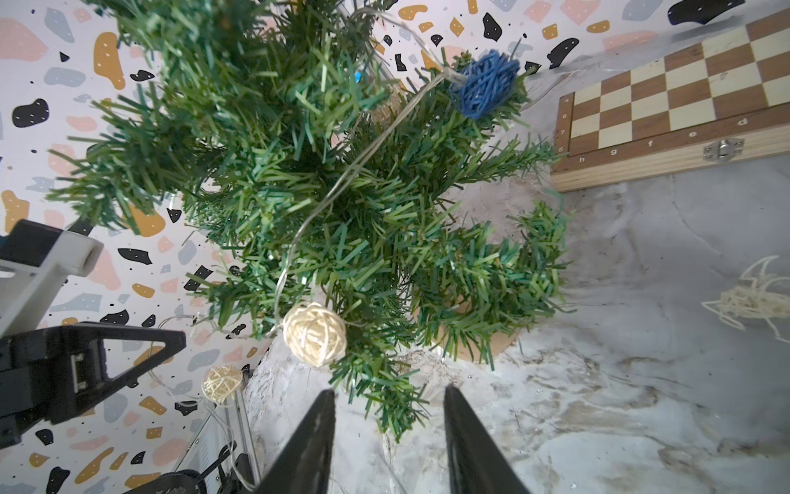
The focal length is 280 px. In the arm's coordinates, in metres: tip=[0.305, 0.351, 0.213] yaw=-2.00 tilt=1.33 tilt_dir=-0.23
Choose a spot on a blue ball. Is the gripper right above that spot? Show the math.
Blue ball: pixel (489, 73)
Going straight down, the gripper lands at: (559, 480)
Gap right in the image ≈ 0.077 m (measured in the arm's xy plane; from this camera angle, the point appears left of the landing spot)
Gap up in the image ≈ 0.111 m
Image right, in the arm's axes = (cos(yaw), sin(yaw)) = (cos(-2.00), sin(-2.00)) = (-0.416, -0.909)
Image up, in the arm's axes = (-sin(yaw), cos(yaw)) = (0.909, -0.416)
Move = gap right × image right + gap up × image up = 0.077 × (-0.416, -0.909) + 0.111 × (0.909, -0.416) = (0.069, -0.116) m
Goal = tip + move = (0.305, 0.351) + (0.069, -0.116) = (0.374, 0.235) m
Length of the move = √(0.069² + (-0.116)²) = 0.135 m
Lined up (within 0.02 m)? 0.135 ≥ 0.02, so no
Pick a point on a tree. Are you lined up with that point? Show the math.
Tree: pixel (261, 115)
Going straight down, the gripper lands at: (559, 480)
Gap right in the image ≈ -0.005 m
Gap up in the image ≈ 0.085 m
Image right, in the arm's axes = (cos(yaw), sin(yaw)) = (cos(-2.00), sin(-2.00)) = (-0.416, -0.909)
Image up, in the arm's axes = (-sin(yaw), cos(yaw)) = (0.909, -0.416)
Move = gap right × image right + gap up × image up = -0.005 × (-0.416, -0.909) + 0.085 × (0.909, -0.416) = (0.079, -0.031) m
Goal = tip + move = (0.305, 0.351) + (0.079, -0.031) = (0.384, 0.320) m
Length of the move = √(0.079² + (-0.031)²) = 0.085 m
Lined up (within 0.02 m)? 0.085 ≥ 0.02, so no
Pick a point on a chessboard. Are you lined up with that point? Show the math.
Chessboard: pixel (640, 124)
Going straight down, the gripper lands at: (559, 480)
Gap right in the image ≈ 0.181 m
Gap up in the image ≈ 0.229 m
Image right, in the arm's axes = (cos(yaw), sin(yaw)) = (cos(-2.00), sin(-2.00)) = (-0.416, -0.909)
Image up, in the arm's axes = (-sin(yaw), cos(yaw)) = (0.909, -0.416)
Move = gap right × image right + gap up × image up = 0.181 × (-0.416, -0.909) + 0.229 × (0.909, -0.416) = (0.133, -0.260) m
Goal = tip + move = (0.305, 0.351) + (0.133, -0.260) = (0.438, 0.091) m
Length of the move = √(0.133² + (-0.260)²) = 0.292 m
Lined up (within 0.02 m)? 0.292 ≥ 0.02, so no
